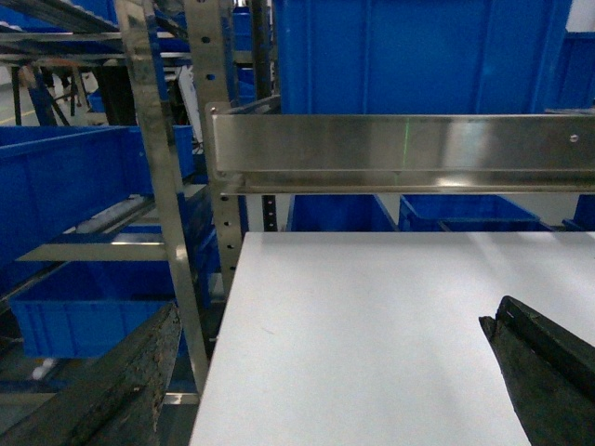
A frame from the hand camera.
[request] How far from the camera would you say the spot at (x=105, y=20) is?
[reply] Roughly 760 millimeters
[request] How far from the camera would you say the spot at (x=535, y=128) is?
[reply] Roughly 445 millimeters
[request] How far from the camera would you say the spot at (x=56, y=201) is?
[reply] Roughly 671 millimeters
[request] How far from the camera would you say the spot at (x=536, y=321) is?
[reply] Roughly 86 millimeters
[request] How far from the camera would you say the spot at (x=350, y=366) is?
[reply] Roughly 357 millimeters
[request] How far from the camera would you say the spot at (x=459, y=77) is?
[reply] Roughly 444 millimeters
